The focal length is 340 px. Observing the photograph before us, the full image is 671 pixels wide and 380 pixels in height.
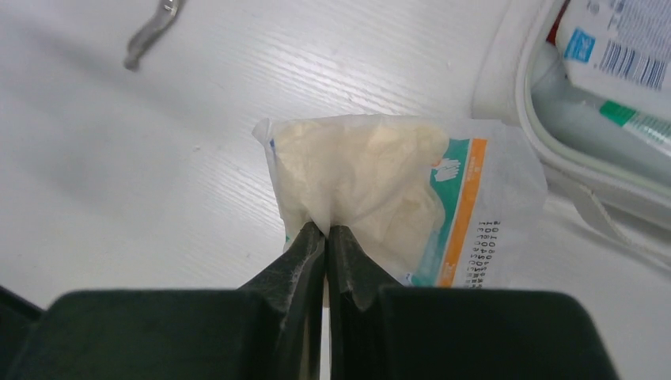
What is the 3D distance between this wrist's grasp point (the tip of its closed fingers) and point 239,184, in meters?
0.13

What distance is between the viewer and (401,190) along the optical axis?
13.8cm

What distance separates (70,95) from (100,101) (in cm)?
2.8

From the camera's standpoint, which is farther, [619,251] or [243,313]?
[619,251]

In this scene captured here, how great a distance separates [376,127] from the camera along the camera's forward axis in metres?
0.14

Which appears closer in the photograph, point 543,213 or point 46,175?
point 543,213

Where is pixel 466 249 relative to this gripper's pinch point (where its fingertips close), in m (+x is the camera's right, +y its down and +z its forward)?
(0.062, 0.009, 0.002)

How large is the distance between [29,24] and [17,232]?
6.91 inches

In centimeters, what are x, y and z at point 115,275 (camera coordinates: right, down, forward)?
(-18.5, 7.3, 28.7)

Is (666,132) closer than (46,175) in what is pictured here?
Yes

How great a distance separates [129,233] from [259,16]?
20.1 cm

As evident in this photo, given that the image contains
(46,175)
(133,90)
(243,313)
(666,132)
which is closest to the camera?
(243,313)

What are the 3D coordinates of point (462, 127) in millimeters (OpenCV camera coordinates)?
(52, -24, 137)

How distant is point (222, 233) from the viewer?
0.27 m

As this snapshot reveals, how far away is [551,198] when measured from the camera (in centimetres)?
22.4

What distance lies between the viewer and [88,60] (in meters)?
0.27

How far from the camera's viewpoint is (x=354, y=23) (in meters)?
0.23

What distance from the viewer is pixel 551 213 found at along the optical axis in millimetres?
225

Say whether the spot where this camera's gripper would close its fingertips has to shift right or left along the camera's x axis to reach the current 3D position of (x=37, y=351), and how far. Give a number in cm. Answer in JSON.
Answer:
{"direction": "left", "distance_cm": 2.4}

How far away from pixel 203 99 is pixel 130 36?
0.251ft

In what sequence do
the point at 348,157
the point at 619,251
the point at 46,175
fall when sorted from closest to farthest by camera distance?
the point at 348,157
the point at 619,251
the point at 46,175

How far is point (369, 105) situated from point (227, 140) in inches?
4.26

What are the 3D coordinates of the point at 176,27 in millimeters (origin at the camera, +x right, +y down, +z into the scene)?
(-117, -120, 252)

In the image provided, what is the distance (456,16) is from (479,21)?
0.57 inches

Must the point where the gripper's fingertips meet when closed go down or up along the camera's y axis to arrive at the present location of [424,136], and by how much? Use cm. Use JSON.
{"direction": "up", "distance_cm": 3.9}

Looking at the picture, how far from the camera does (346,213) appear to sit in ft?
0.44

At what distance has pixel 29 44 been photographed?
0.897 ft
